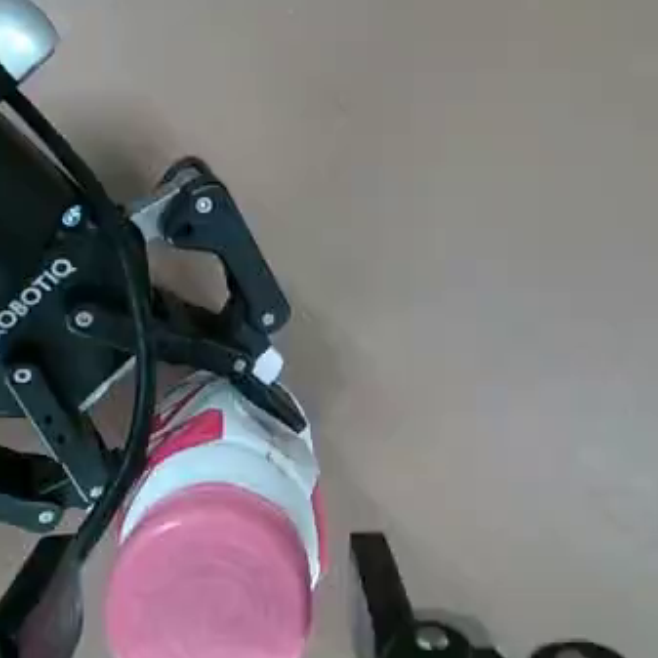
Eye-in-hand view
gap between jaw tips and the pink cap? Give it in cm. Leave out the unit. 1.1
